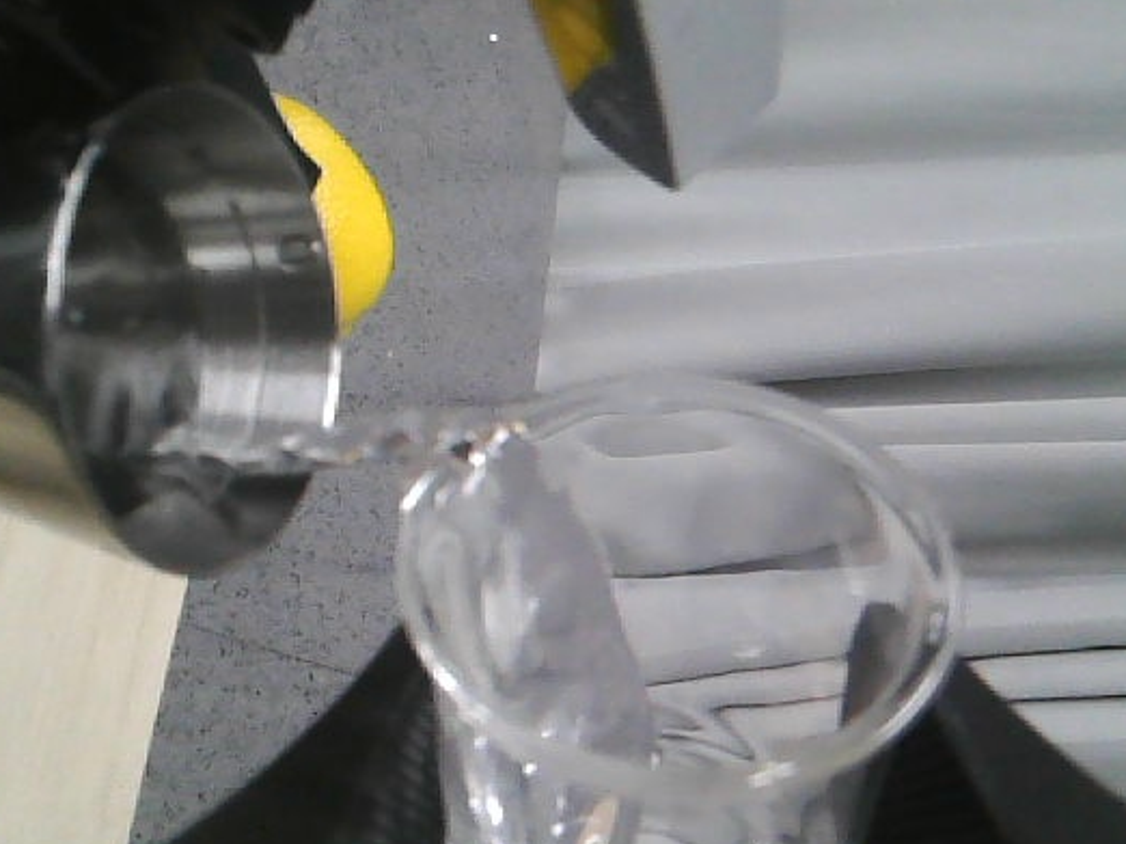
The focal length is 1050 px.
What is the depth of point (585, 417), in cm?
10.6
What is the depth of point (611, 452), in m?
0.11
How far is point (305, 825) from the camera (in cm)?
7.5
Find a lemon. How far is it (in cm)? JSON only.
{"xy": [348, 199], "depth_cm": 33.6}
